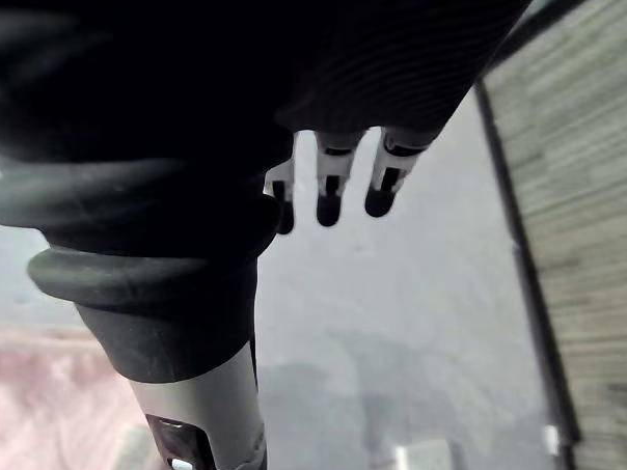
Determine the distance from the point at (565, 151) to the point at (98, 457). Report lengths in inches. 30.7 inches
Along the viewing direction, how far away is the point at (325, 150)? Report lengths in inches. 5.0 inches
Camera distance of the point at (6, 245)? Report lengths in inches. 8.4 inches
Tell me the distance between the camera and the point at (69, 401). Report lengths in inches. 7.9 inches
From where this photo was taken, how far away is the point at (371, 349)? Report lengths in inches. 13.5 inches
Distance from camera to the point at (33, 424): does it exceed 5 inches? yes
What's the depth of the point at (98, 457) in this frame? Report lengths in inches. 7.8 inches
